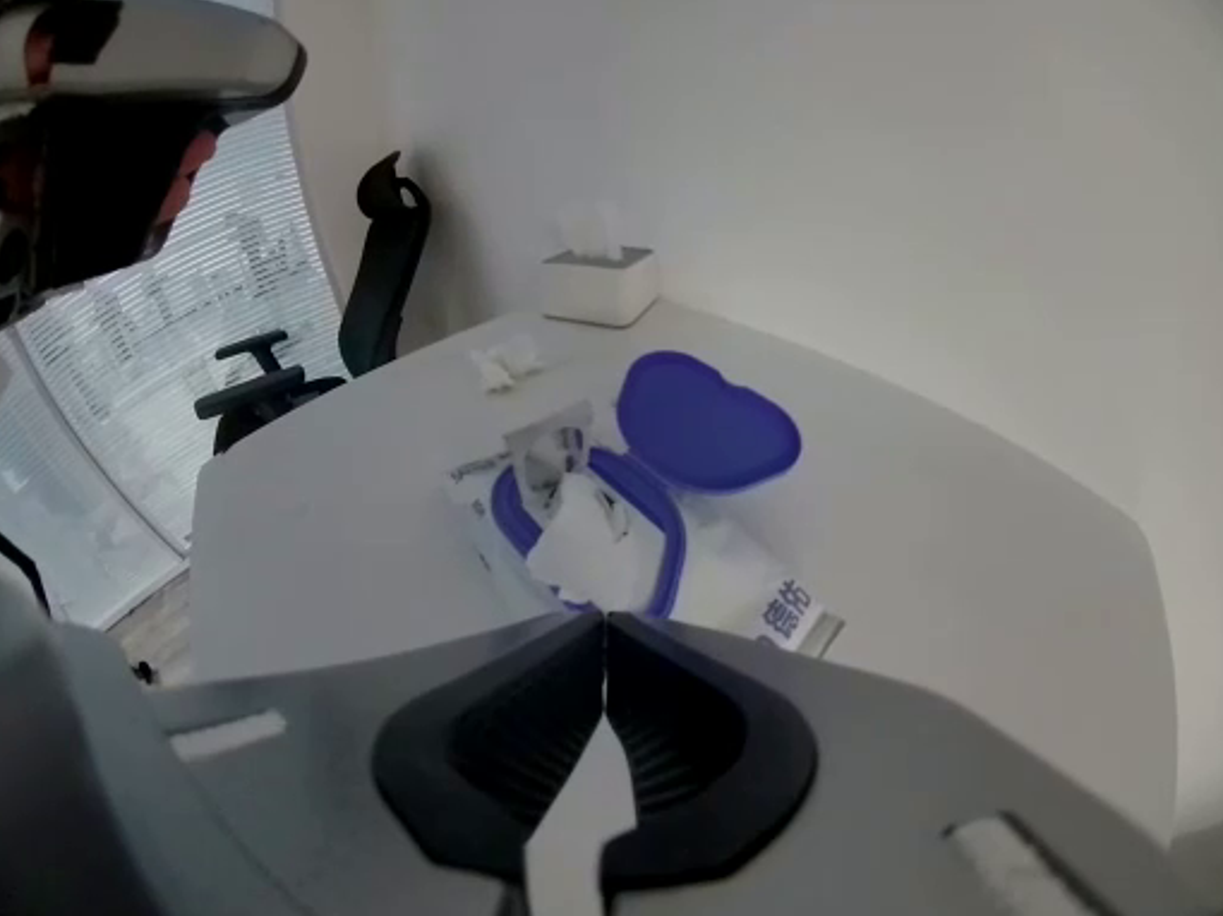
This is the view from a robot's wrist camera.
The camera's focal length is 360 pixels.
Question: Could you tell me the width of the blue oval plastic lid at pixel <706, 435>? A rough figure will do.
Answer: I'd estimate 10 centimetres.

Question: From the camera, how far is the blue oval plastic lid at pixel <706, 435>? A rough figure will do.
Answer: Its depth is about 19 centimetres.

